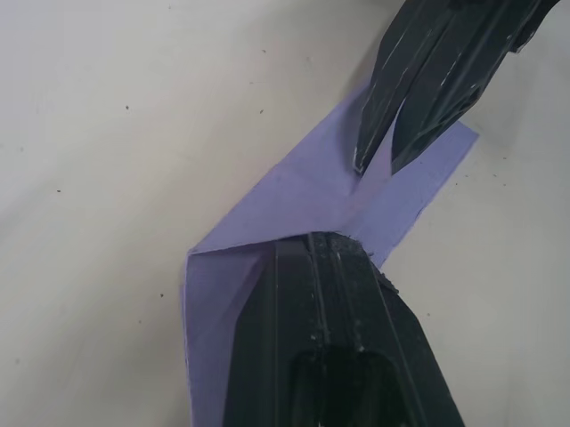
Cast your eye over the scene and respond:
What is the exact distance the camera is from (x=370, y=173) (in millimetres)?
108

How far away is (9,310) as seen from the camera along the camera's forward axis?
3.37 inches

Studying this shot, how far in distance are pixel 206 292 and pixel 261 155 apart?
4.6cm

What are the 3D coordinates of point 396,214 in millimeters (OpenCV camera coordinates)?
(34, 1, 105)

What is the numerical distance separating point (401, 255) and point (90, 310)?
8.5cm

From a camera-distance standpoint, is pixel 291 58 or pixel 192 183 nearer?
pixel 192 183

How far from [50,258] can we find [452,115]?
0.376 feet

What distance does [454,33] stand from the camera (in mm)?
90

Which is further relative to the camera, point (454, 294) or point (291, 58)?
point (291, 58)

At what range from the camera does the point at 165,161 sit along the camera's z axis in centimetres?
10.7

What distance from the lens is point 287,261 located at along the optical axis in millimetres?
75

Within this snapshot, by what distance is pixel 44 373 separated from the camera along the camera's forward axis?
0.081 meters

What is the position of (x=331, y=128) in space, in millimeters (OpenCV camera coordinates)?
(16, -28, 118)

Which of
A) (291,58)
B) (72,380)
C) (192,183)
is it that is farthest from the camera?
(291,58)

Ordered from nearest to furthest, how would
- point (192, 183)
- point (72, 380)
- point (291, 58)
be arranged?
point (72, 380)
point (192, 183)
point (291, 58)

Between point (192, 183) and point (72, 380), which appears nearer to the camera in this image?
point (72, 380)

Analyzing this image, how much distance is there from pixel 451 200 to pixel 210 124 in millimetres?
83

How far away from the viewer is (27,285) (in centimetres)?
8.8

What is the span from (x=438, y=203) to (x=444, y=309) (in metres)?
0.033

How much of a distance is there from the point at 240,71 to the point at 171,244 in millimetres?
70

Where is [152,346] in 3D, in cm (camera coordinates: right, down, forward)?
(-3.2, 3.2, 8.4)

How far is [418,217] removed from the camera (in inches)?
4.24

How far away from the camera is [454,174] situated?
0.119 meters
